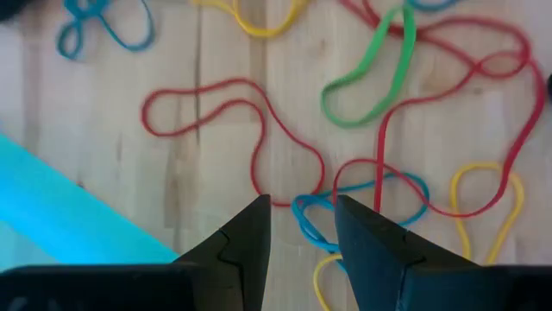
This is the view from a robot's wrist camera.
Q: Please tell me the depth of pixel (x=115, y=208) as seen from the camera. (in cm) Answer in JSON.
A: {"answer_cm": 17.9}
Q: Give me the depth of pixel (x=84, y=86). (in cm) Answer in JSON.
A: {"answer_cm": 18.9}
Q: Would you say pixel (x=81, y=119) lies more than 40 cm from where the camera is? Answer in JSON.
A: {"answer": false}
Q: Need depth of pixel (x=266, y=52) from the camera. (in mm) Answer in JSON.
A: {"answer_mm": 172}
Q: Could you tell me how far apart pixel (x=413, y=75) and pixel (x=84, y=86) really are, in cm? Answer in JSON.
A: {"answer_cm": 21.2}
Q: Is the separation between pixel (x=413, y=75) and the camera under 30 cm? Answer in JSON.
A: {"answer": true}
